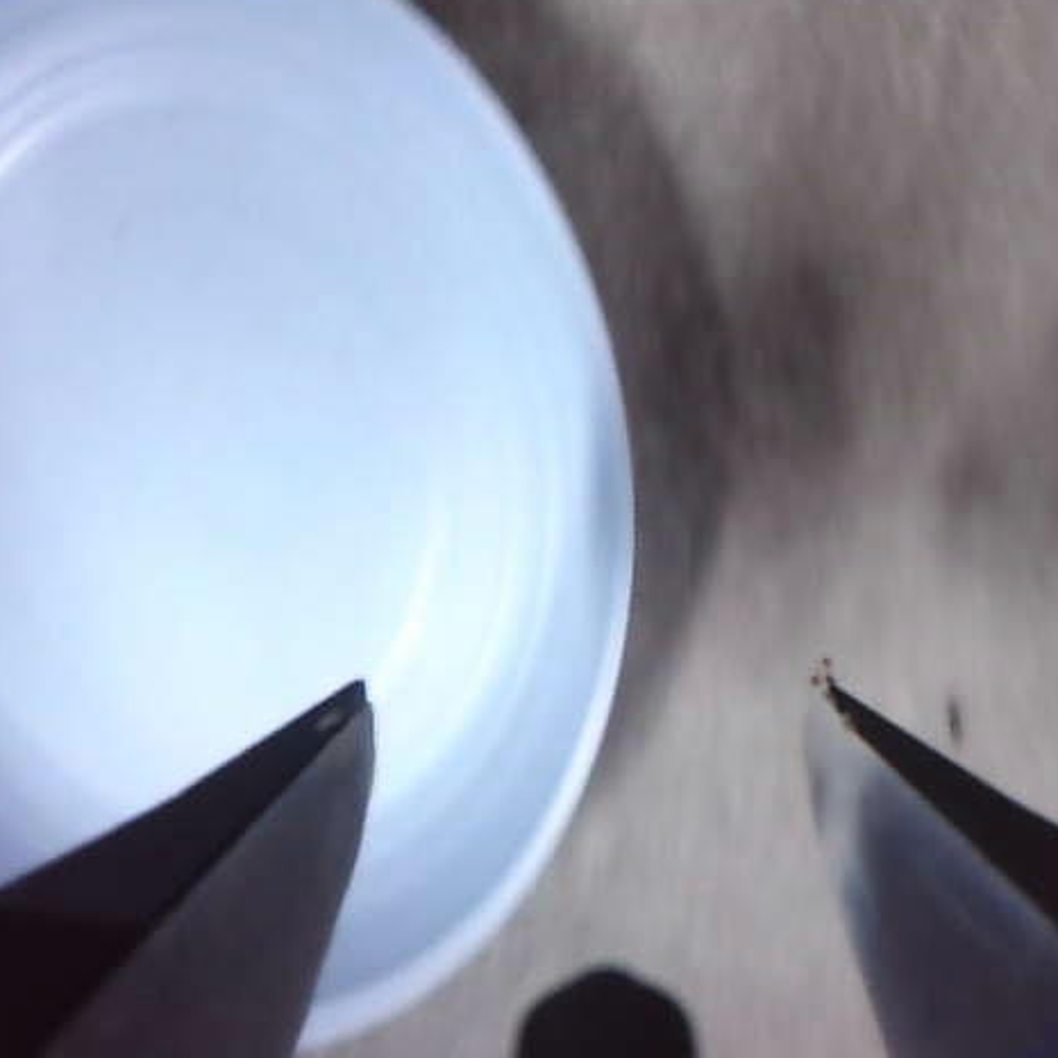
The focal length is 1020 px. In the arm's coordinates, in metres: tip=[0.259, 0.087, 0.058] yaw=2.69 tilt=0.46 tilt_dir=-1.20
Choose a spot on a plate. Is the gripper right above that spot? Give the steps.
Plate: pixel (237, 409)
Spot straight below the gripper: (681, 642)
Error right in the image ≈ -0.089 m
Error up in the image ≈ 0.040 m
Image right, in the arm's axes = (cos(yaw), sin(yaw)) = (cos(2.69), sin(2.69)) = (-0.900, 0.436)
Image up, in the arm's axes = (-sin(yaw), cos(yaw)) = (-0.436, -0.900)
Move = error right · image right + error up · image up = -0.089 · (-0.900, 0.436) + 0.040 · (-0.436, -0.900) = (0.063, -0.075) m
Target = tip + move = (0.259, 0.087) + (0.063, -0.075) = (0.322, 0.012) m
Length of the move = √(0.063² + (-0.075)²) = 0.098 m
Lined up (within 0.02 m)? 0.098 ≥ 0.02, so no
